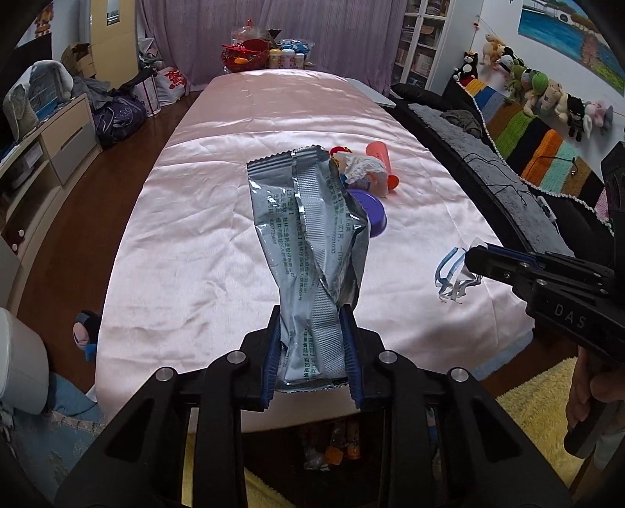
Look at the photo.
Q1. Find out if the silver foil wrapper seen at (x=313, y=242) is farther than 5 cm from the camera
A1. Yes.

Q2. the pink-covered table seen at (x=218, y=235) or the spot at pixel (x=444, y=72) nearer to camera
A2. The pink-covered table seen at (x=218, y=235).

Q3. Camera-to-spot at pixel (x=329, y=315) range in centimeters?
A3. 9.4 cm.

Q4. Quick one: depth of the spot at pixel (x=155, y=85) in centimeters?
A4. 131.7 cm.

